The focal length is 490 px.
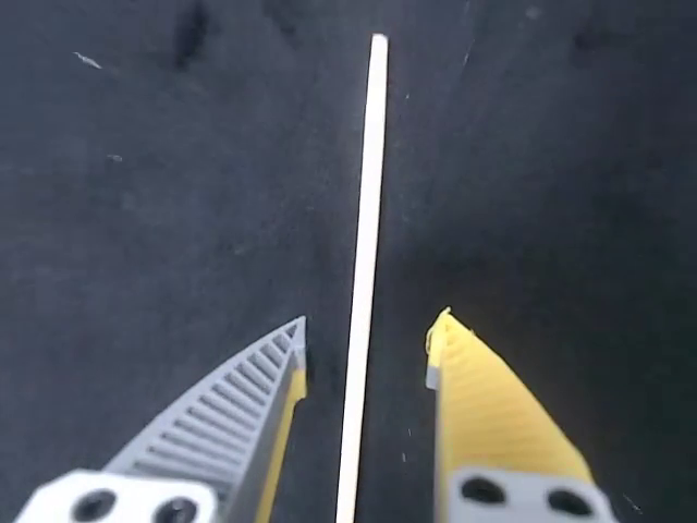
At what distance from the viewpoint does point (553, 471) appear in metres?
0.080

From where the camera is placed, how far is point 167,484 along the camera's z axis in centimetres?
7.4

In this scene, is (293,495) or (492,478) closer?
(492,478)

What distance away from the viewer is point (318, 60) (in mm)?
145

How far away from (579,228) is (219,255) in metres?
0.109

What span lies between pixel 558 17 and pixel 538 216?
56 millimetres

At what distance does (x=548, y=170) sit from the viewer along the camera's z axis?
145 mm

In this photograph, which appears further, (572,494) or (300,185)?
(300,185)

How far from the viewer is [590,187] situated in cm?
14.5

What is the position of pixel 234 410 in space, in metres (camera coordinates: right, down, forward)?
(-0.020, 0.030, 0.097)

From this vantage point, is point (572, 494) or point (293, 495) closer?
point (572, 494)

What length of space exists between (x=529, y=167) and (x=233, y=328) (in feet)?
0.336

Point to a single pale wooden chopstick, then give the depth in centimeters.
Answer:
[370, 163], 14.8 centimeters

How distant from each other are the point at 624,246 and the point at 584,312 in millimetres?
23

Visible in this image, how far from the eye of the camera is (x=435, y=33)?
0.142 meters

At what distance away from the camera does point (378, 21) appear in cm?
14.2

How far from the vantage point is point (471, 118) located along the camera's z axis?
0.144m

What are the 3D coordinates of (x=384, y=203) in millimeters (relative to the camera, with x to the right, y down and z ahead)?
(15, -16, 149)
